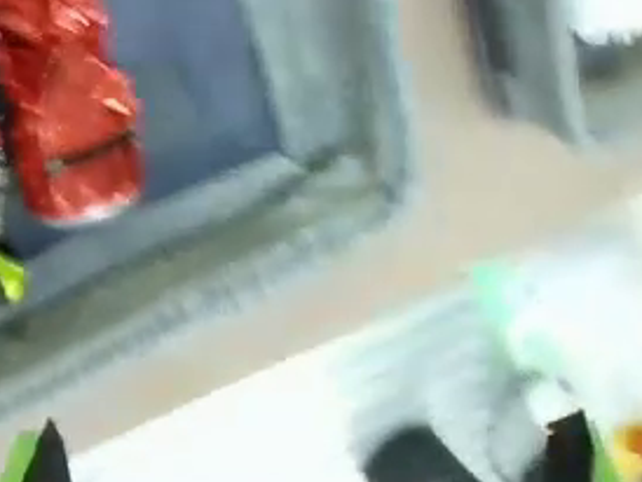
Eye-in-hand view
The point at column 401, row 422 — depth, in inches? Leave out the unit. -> 29.8
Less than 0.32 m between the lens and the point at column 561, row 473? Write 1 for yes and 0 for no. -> 1
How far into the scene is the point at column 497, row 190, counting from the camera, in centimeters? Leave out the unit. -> 50.3
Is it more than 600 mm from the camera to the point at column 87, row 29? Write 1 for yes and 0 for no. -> 0
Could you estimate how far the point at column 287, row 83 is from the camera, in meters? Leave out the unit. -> 0.403
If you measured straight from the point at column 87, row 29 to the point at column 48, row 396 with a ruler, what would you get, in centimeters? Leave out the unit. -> 15.2
